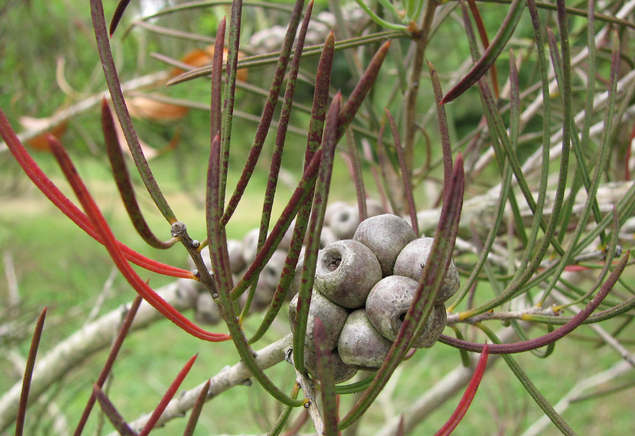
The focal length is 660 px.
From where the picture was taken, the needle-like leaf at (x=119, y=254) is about 9 cm away.
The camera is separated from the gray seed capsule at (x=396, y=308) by 10 cm.
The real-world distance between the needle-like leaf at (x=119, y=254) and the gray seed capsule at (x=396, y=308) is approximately 4 cm.
